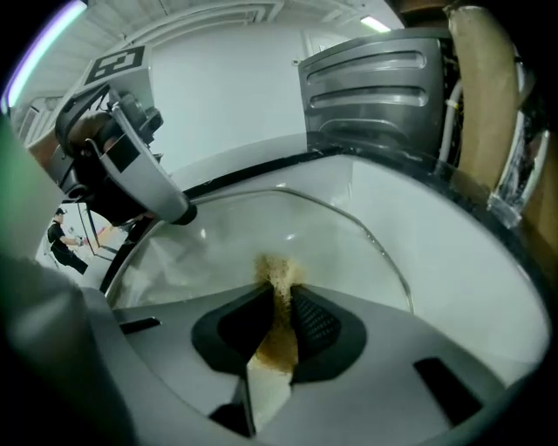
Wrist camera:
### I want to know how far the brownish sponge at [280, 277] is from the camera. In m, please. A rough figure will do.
It's about 0.10 m away.

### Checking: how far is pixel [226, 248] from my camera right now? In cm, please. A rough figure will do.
17 cm from the camera.

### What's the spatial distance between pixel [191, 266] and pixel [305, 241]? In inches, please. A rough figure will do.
Around 6 in, point to point.

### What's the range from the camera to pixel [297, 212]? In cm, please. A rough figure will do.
19 cm or so.

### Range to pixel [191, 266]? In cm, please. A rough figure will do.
It's roughly 14 cm from the lens.

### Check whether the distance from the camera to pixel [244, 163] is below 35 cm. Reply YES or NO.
YES

